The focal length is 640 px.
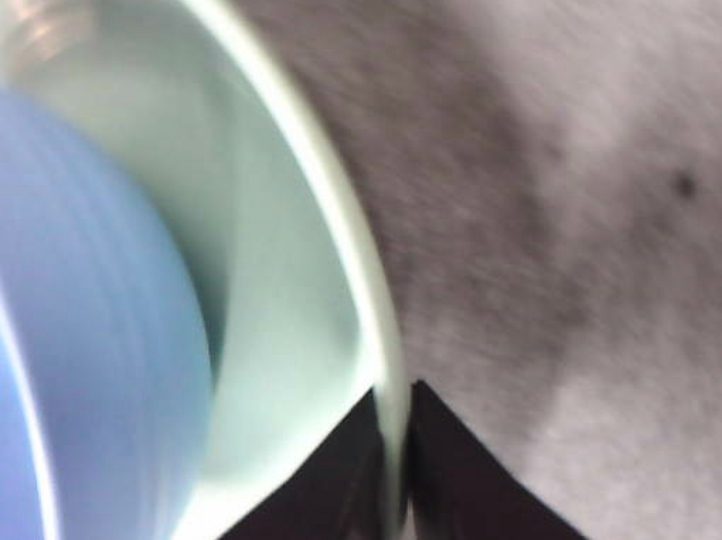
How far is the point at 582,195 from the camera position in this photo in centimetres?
12.0

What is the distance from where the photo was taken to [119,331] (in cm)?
11.1

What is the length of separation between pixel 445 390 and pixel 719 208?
0.219 ft

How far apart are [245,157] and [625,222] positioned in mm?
81

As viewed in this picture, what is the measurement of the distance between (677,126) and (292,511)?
8.9 centimetres

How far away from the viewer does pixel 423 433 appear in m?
0.10

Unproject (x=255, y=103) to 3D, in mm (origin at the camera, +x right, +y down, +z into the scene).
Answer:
(-23, -36, 139)

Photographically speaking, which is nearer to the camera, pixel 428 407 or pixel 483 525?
pixel 483 525

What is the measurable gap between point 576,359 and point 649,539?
3.8 cm

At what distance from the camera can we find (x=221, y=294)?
0.15 meters

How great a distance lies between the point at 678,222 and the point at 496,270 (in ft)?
0.12

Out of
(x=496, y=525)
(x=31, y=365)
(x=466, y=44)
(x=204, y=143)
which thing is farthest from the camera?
(x=204, y=143)

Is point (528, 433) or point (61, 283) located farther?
point (528, 433)

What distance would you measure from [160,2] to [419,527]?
122 millimetres

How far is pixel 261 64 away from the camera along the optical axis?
143 mm

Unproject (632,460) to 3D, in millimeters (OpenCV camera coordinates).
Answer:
(53, 37, 124)

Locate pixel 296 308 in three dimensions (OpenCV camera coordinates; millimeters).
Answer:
(-14, 9, 144)

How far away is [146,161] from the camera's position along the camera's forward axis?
0.16 meters

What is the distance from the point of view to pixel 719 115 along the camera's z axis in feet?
0.35

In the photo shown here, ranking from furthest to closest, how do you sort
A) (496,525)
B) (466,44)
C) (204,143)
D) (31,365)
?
(204,143), (466,44), (31,365), (496,525)

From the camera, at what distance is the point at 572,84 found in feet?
0.38

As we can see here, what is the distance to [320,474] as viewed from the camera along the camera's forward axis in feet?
0.29

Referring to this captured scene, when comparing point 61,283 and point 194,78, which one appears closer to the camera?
point 61,283
